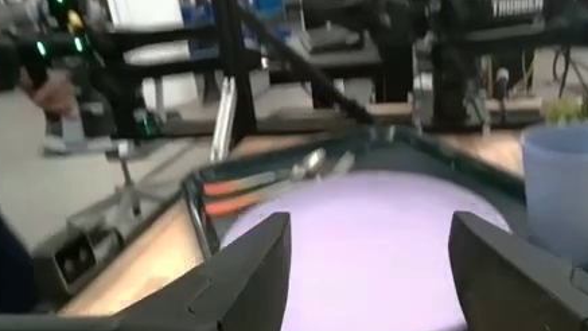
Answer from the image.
Operator: Is it the plate at pixel (x=365, y=249) or pixel (x=533, y=45) that's closer to the camera? Return JSON.
Robot: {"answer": "plate at pixel (x=365, y=249)"}
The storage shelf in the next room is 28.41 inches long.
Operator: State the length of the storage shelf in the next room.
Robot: 28.41 inches
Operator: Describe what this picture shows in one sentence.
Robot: A gripper's two dark jaws are spread in front of a pale, rounded object by a dark tray holding orange-handled utensils, with a translucent cup at the right and blurry lab equipment behind.
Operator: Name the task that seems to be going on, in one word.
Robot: Grasping
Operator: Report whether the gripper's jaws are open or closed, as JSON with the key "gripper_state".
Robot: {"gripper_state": "open"}
